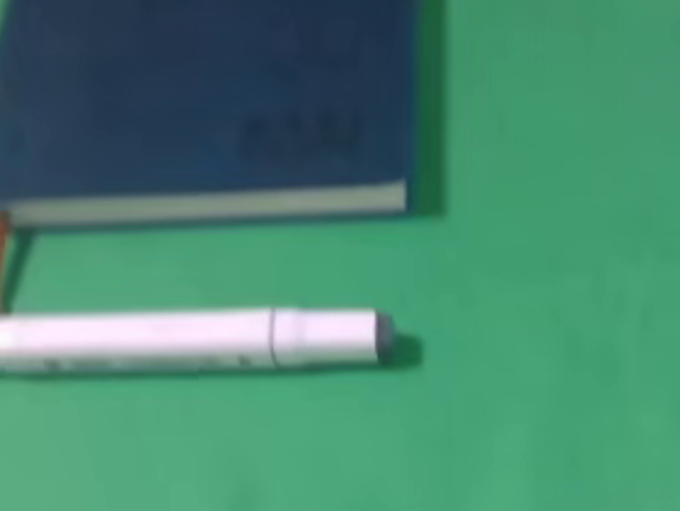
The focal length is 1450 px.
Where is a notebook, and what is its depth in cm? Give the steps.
Pixel: (204, 56)
Edge pixels: (8, 8), (415, 8)
Span in the image = 415 - 8 = 407 px
Actual span: about 15.5 cm
Depth = focal length * actual span / span in the image = 1450 * 15.5 / 407 = 55.2 cm
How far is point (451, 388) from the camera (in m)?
0.443
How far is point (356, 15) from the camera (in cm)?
52.4
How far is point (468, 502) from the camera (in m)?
0.418
